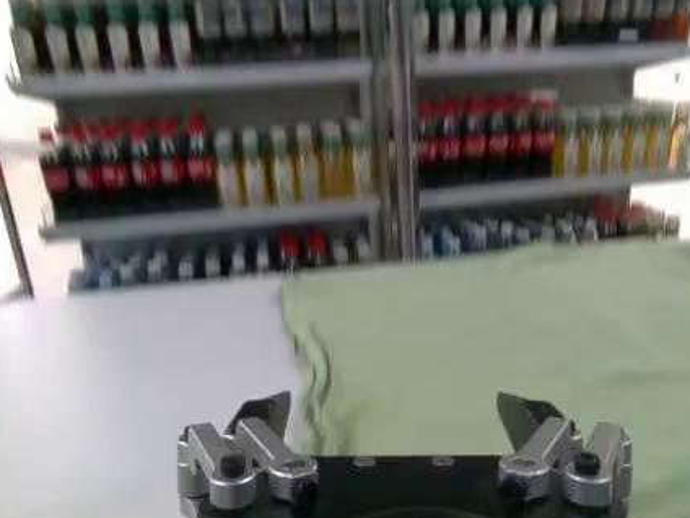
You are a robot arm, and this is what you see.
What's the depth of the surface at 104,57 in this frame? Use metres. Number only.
1.24
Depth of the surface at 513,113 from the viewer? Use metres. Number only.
1.34
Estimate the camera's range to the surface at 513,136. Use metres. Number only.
1.34
